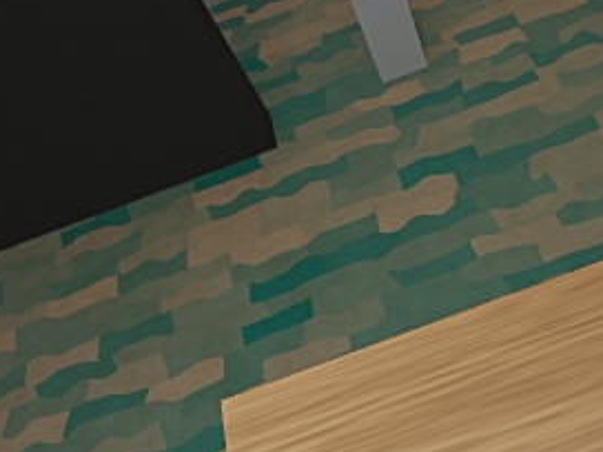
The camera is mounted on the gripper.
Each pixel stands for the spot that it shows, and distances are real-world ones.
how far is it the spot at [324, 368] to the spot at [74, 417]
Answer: 1.32 metres.
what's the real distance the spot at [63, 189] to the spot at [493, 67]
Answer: 1.09 metres.
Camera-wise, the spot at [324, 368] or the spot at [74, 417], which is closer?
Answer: The spot at [324, 368].
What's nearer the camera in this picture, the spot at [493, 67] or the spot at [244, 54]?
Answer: The spot at [493, 67].
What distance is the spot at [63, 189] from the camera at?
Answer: 1.95 metres.
